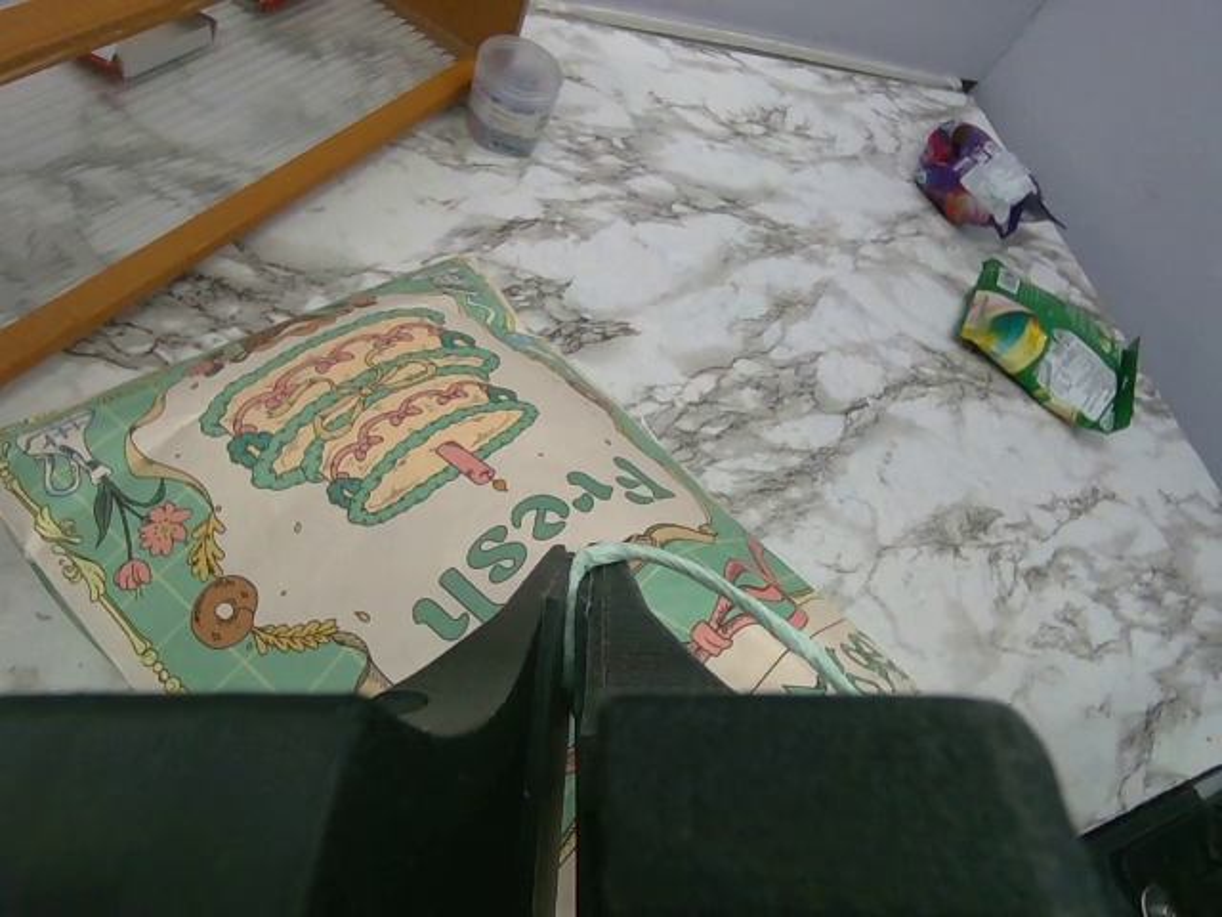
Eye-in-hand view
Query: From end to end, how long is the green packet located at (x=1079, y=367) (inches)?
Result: Approx. 6.3 in
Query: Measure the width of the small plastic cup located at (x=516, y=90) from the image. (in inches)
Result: Approx. 2.1 in
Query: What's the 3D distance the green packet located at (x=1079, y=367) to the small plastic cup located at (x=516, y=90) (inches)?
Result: Approx. 20.0 in
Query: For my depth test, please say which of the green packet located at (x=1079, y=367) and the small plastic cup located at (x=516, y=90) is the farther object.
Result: The green packet
